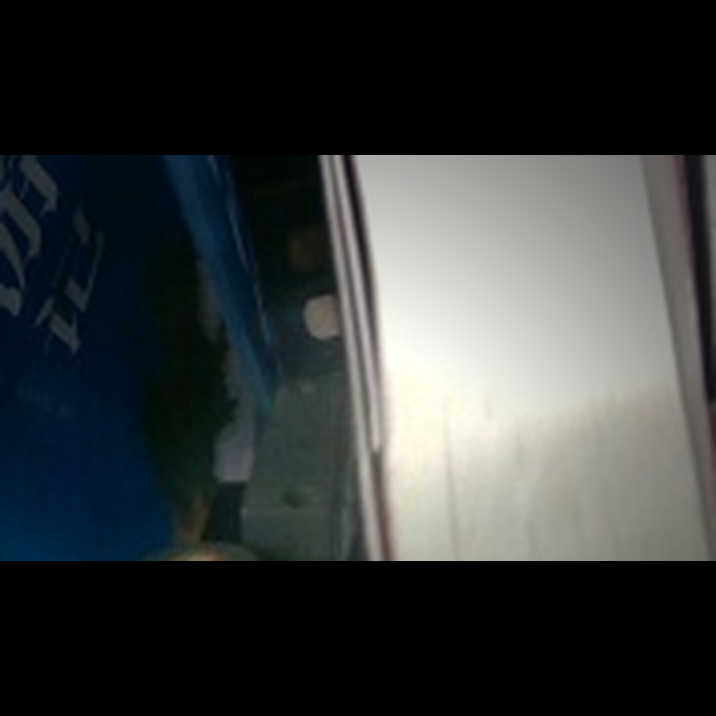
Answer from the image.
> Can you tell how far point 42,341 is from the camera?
12.7 centimetres
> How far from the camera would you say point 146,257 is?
17.9 centimetres
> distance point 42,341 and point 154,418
7.5 centimetres
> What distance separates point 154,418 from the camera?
20.1 centimetres
